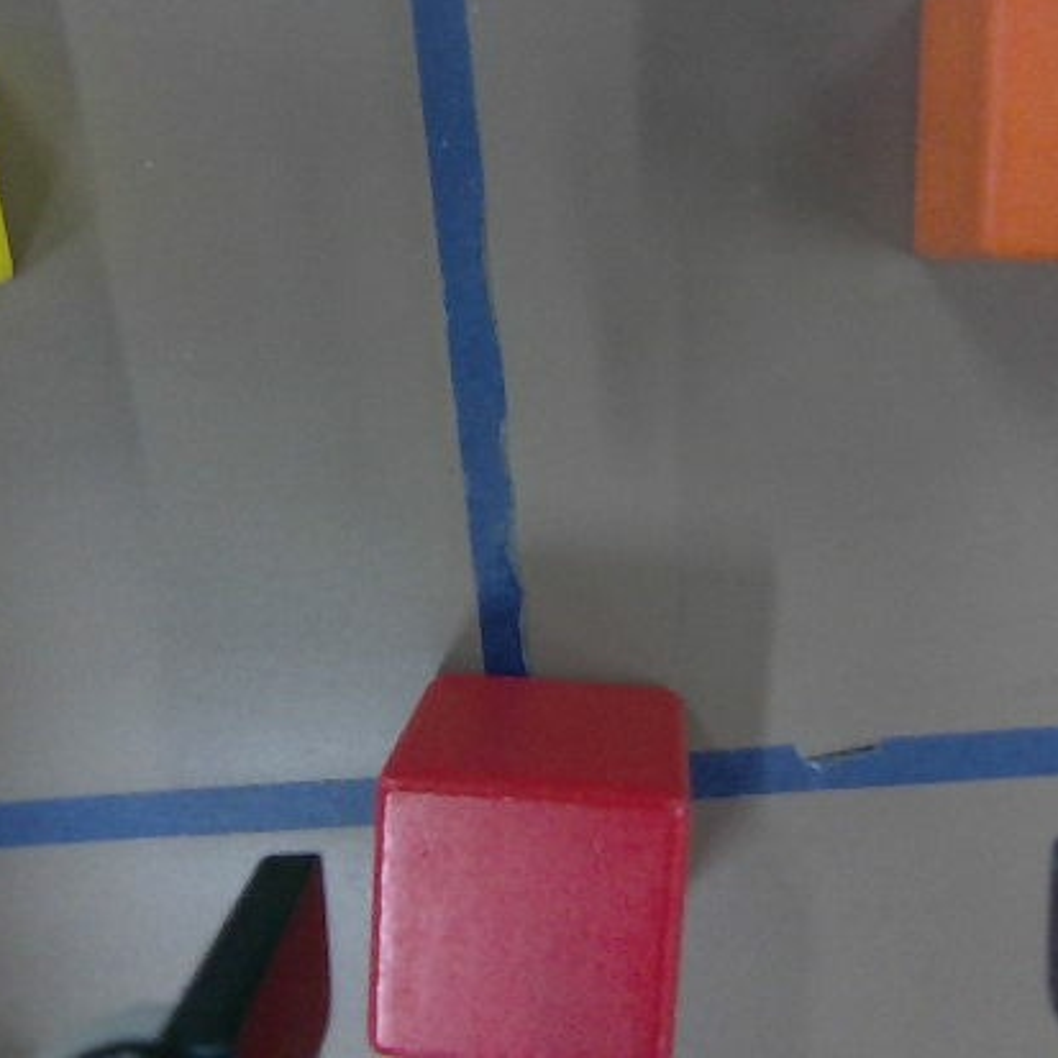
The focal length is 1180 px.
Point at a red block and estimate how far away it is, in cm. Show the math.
Location: (531, 808)
Edge pixels: (378, 865), (685, 874)
Span in the image = √((685 - 378)² + (874 - 865)²) = 307 px
Actual span ≈ 4.8 cm
Distance from the camera = focal length · actual span / span in the image = 1180 · 4.8 / 307 = 18.4 cm
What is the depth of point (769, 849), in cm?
23.3
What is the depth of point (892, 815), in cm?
23.0
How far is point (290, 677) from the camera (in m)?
0.234
